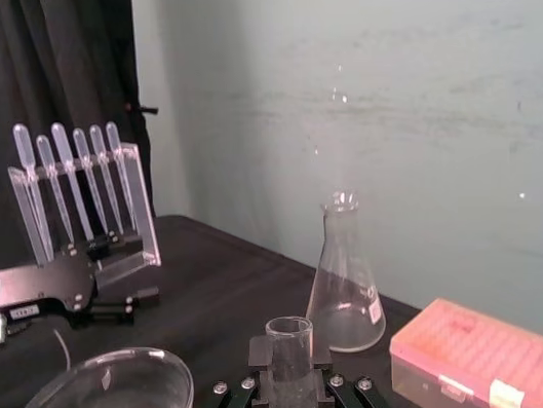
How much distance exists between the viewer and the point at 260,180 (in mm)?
1056

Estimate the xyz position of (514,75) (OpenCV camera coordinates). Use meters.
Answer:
(0.336, -0.177, 0.559)

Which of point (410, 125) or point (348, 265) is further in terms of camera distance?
point (410, 125)

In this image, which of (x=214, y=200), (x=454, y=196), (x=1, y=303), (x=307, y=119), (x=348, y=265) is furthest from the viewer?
(x=214, y=200)

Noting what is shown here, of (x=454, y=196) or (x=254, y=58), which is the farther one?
(x=254, y=58)

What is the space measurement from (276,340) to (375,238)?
71.5 cm

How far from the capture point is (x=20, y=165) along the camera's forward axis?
3.388 feet

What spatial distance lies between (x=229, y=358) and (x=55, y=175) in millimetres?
318

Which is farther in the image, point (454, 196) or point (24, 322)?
point (454, 196)

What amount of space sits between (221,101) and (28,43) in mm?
457

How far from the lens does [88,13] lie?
835mm

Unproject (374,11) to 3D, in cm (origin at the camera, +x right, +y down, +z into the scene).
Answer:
(17.3, -32.4, 68.3)

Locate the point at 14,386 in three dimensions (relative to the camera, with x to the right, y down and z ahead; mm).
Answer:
(-267, 190, 411)

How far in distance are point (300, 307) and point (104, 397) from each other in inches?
10.81

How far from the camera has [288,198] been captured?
0.995 m

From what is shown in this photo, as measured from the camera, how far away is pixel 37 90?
90.0 centimetres

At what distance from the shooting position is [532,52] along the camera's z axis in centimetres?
53.6

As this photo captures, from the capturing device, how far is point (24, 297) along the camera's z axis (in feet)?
1.100

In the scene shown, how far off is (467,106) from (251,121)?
1.723ft

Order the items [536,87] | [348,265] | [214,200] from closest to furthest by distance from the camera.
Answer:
[348,265], [536,87], [214,200]

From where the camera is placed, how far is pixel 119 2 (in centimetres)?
102.1

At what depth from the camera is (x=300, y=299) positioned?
0.510 m

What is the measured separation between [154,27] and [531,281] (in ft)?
3.794
